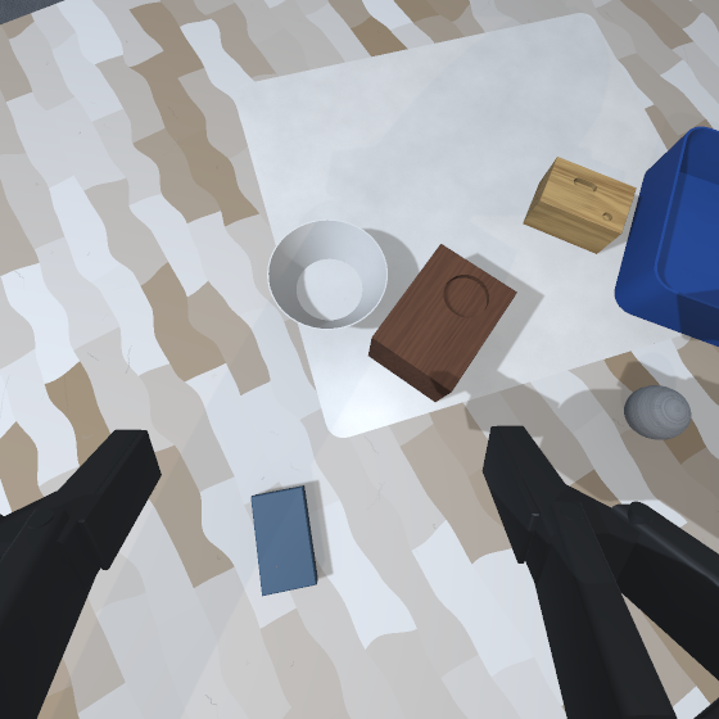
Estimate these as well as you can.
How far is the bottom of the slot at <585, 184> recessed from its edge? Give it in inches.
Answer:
0.2
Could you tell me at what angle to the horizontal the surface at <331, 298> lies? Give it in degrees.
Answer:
0
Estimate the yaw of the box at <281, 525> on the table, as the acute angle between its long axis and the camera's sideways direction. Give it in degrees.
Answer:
80
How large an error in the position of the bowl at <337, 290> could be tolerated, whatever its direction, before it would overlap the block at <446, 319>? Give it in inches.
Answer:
0.5
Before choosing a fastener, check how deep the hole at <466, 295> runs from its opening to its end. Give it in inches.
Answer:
0.2
